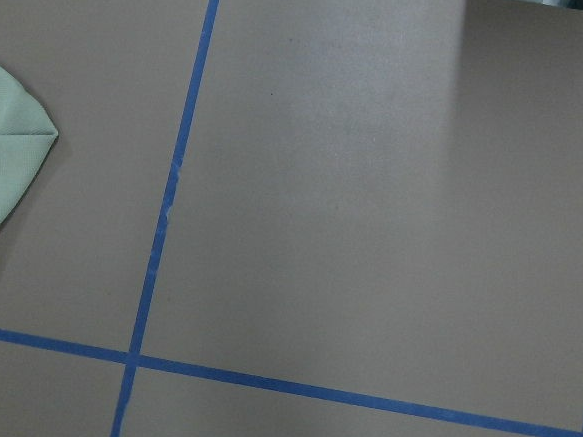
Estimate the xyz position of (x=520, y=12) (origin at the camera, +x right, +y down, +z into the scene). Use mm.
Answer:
(226, -204, 455)

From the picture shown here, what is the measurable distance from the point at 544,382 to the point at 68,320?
0.426 m

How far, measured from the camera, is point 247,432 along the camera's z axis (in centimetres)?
40.0

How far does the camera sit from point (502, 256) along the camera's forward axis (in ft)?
1.374

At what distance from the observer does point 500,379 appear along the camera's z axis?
15.84 inches

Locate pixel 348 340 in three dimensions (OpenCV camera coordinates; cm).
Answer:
(5.1, 10.9, 41.0)

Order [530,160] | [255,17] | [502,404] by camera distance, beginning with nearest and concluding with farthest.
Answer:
[502,404], [530,160], [255,17]

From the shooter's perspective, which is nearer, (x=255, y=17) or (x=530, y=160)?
(x=530, y=160)

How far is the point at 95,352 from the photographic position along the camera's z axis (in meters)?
0.413

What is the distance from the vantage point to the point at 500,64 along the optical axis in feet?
1.467

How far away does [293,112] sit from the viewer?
1.457 ft

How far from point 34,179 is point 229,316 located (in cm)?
22.6

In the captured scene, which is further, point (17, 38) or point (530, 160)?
point (17, 38)

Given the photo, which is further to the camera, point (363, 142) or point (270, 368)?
point (363, 142)

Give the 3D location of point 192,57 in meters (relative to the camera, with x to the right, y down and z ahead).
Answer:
(-0.097, -0.158, 0.455)

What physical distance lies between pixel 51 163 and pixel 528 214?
0.449 metres

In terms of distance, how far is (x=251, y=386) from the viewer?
1.332 ft

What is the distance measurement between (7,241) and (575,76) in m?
0.561

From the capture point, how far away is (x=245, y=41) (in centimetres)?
45.6

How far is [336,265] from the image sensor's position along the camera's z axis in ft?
1.380

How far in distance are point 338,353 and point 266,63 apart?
0.926 ft

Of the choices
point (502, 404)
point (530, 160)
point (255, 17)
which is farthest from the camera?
point (255, 17)

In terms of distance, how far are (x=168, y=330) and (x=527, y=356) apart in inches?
12.57
